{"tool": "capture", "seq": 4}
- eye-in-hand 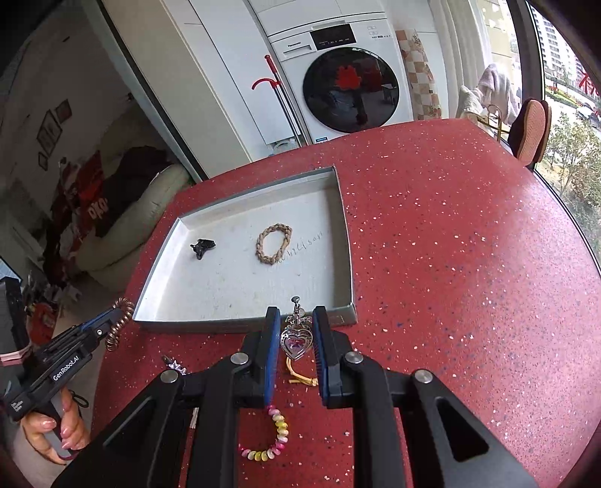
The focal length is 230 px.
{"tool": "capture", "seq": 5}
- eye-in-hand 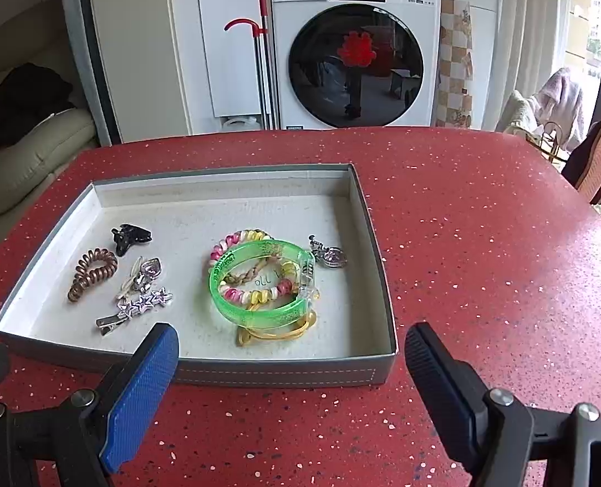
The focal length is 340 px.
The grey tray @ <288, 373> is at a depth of 0.177 m.
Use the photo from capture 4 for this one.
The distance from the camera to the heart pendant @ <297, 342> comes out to 0.114 m.
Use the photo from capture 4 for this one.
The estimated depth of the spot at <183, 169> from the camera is 1.062 m.
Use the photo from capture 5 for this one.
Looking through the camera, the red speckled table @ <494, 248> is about 0.280 m away.
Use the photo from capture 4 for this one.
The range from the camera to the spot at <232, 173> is 0.497 m.
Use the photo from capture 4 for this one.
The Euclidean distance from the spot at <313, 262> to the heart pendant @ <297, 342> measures 0.142 m.
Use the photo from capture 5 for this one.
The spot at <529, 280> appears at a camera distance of 0.247 m.
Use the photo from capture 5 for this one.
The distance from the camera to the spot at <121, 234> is 0.282 m.
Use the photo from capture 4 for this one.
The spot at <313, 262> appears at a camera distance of 0.249 m.
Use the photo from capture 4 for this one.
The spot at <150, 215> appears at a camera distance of 0.852 m.
